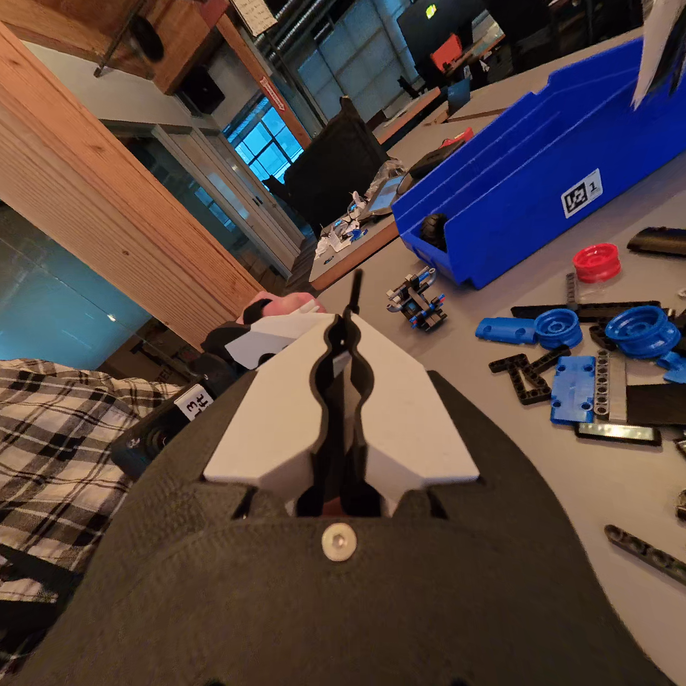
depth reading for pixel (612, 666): 3.9 cm.
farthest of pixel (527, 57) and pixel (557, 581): Pixel (527, 57).
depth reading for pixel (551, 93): 41.8 cm.
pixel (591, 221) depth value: 31.6 cm.
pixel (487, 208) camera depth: 29.3 cm.
